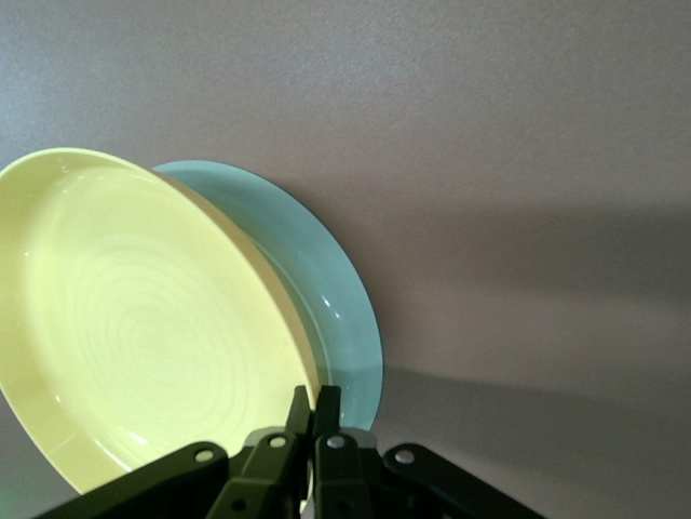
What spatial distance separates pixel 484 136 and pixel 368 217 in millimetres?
53

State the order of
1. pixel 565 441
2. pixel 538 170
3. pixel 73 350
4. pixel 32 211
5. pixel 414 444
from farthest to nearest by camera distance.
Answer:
pixel 73 350 → pixel 32 211 → pixel 565 441 → pixel 538 170 → pixel 414 444

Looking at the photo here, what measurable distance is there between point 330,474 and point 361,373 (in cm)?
8.8

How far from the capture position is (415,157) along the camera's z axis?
0.159 m

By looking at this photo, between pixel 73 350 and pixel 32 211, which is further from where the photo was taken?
pixel 73 350

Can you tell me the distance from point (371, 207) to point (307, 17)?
0.252ft

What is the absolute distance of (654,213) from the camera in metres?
0.135

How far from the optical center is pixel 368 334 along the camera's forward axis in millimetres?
185

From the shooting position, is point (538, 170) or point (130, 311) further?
point (130, 311)

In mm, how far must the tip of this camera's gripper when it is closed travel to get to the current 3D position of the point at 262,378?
30

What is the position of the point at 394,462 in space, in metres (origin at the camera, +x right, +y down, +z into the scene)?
(0.012, 0.052, 0.109)

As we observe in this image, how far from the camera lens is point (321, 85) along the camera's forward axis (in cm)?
16.5

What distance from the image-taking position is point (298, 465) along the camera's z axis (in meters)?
0.116

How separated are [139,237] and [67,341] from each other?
0.087 metres

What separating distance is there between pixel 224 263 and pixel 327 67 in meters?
0.086

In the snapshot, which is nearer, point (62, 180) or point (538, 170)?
point (538, 170)

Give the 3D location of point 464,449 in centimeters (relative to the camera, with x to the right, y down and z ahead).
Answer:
(5.1, 8.3, 18.3)

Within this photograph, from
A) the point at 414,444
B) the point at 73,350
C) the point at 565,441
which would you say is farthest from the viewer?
the point at 73,350

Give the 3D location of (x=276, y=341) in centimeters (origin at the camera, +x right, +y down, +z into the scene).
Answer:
(-2.8, 3.1, 16.4)

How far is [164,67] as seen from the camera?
189mm

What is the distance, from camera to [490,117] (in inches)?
5.73

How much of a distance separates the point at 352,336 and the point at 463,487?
9.4 centimetres

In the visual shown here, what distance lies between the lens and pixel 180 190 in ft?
0.465

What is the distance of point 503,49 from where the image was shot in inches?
5.47

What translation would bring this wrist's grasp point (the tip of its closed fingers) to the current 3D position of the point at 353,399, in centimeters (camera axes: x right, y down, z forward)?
(1.3, 0.4, 2.8)

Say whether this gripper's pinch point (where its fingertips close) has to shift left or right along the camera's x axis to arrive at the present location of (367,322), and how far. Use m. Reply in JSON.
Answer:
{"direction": "right", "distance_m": 0.019}

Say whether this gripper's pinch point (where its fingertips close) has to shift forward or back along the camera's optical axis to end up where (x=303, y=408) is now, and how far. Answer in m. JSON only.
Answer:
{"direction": "back", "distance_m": 0.023}
